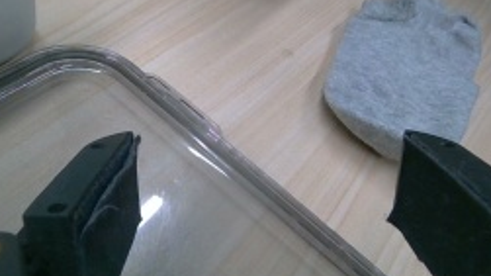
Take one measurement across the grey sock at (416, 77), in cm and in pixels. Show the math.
Actual span ≈ 7.2 cm
Endpoints: (338, 47), (473, 100)
Span in the image = √((473 − 338)² + (100 − 47)²) = 145 px
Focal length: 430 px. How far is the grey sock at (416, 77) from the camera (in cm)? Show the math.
Depth = focal length × actual span / span in the image = 430 × 7.2 / 145 = 21.4 cm
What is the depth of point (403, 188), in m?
0.10
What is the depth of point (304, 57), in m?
0.22
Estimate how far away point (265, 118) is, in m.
0.19
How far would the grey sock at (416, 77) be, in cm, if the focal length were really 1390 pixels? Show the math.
Depth = focal length × actual span / span in the image = 1390 × 7.2 / 145 = 69.0 cm
